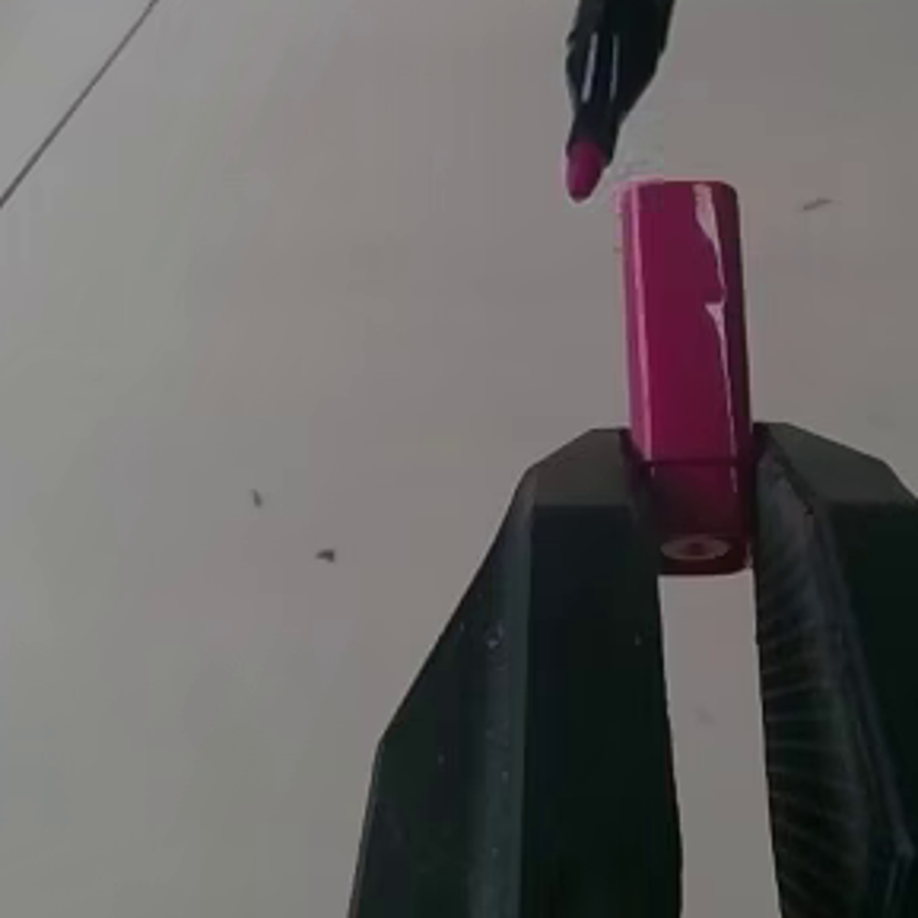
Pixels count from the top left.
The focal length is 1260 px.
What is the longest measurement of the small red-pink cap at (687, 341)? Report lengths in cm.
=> 3.2 centimetres.
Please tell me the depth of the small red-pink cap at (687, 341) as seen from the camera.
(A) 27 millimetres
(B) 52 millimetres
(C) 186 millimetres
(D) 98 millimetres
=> (D)
